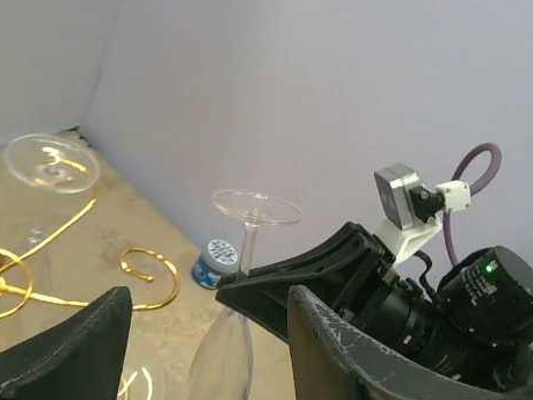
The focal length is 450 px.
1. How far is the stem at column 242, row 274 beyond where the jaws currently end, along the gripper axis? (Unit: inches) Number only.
4.9
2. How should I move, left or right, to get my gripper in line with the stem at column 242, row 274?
right
